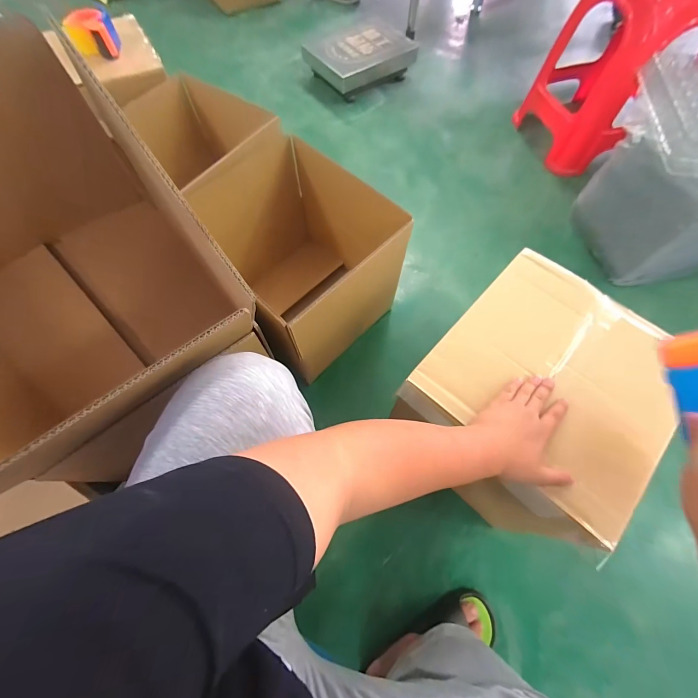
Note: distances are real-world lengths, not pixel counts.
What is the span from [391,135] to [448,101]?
366mm

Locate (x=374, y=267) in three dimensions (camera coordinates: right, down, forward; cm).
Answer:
(4.7, -15.3, 59.8)

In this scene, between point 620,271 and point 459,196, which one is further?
point 459,196

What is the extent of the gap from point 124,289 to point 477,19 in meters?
2.17

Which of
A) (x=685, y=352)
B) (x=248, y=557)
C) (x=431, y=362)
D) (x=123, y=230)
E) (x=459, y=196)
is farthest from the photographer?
(x=459, y=196)

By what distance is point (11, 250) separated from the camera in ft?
2.09

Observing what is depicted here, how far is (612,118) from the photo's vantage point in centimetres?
97.1

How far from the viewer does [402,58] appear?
1.32m

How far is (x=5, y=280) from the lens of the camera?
56.2 centimetres

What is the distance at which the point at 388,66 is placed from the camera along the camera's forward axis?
1.31 metres

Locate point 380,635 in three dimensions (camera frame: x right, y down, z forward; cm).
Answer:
(6.2, 57.1, 63.2)

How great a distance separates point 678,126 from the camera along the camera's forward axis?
0.67 metres

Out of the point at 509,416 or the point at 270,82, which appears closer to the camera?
the point at 509,416

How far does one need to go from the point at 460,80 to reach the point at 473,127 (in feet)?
1.10

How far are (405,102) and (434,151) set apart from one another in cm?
31.8

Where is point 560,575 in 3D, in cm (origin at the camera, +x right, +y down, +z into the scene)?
(43.4, 46.5, 65.2)

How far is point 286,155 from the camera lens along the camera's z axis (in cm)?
76.7

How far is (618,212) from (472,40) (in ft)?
4.52

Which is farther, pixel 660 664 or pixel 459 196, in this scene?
pixel 459 196

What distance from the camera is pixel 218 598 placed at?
15.0 cm

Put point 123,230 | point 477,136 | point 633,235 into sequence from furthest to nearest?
point 477,136 → point 633,235 → point 123,230

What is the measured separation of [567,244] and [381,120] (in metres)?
0.85

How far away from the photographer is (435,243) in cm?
104.3
